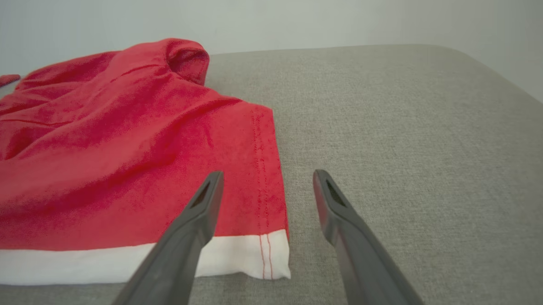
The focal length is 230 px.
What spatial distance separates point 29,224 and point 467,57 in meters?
0.55

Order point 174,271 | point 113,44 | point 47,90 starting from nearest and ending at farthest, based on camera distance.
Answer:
point 174,271, point 47,90, point 113,44

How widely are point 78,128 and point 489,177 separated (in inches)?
12.94

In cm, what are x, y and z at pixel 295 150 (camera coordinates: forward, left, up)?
(19.2, -2.1, 0.1)

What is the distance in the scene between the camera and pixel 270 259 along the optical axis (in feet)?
0.42

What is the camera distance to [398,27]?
20.61 inches

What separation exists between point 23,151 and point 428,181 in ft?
1.09

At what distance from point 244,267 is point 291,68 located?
263 millimetres

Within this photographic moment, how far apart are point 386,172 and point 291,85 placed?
15.4cm

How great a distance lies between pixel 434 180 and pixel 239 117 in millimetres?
161

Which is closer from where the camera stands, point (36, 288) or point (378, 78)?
point (36, 288)

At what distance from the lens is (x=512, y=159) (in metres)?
0.17

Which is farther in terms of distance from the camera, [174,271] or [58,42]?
[58,42]

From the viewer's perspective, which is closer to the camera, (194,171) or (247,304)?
(247,304)

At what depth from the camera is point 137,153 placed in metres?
0.18

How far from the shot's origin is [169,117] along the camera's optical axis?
0.19 metres

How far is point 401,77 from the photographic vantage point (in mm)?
280

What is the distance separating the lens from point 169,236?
73 mm

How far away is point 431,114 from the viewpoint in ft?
0.71

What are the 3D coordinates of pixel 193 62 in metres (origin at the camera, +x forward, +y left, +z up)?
(0.229, 0.076, 0.088)

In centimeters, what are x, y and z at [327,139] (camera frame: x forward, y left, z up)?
(19.9, -5.0, 1.1)

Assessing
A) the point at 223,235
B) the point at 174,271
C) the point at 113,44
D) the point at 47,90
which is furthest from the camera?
the point at 113,44

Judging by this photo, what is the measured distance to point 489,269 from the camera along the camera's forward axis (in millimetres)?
114
